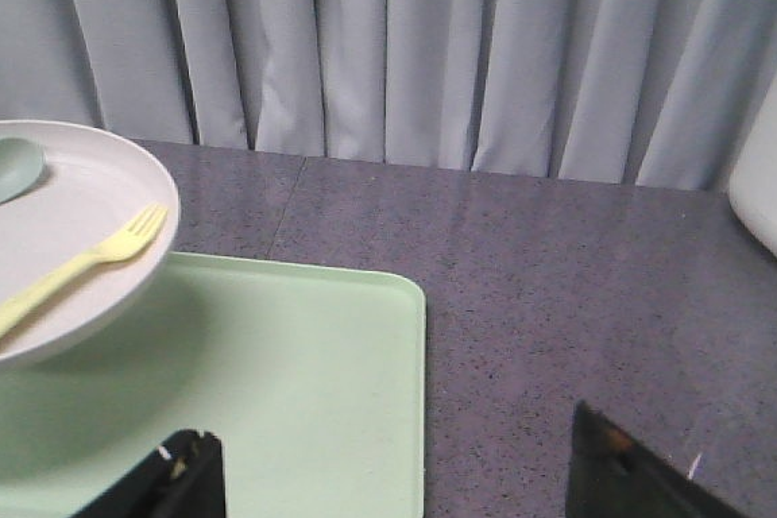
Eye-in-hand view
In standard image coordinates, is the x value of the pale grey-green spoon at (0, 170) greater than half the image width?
No
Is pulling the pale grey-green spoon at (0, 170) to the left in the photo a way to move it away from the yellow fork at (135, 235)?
Yes
